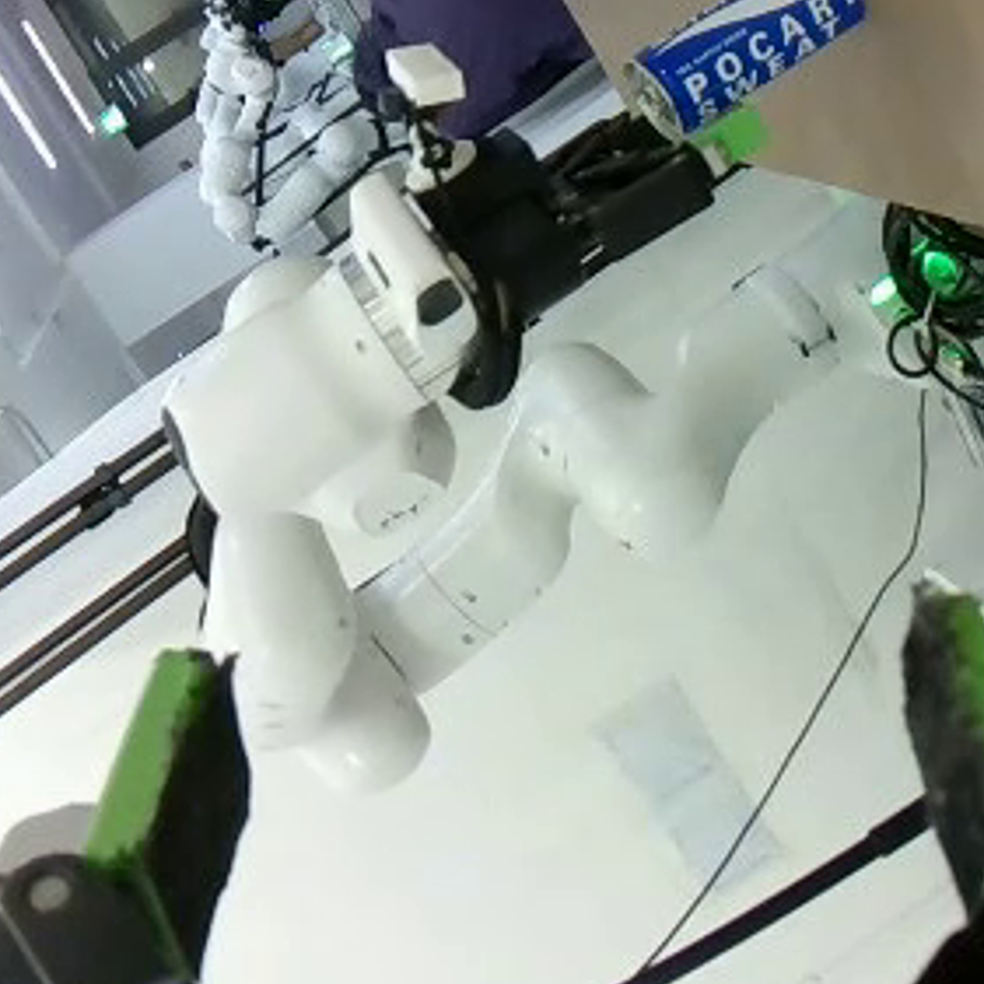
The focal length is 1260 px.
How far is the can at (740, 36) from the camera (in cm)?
69.0
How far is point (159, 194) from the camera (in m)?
6.547
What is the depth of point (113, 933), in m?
0.092
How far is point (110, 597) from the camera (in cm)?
166.0
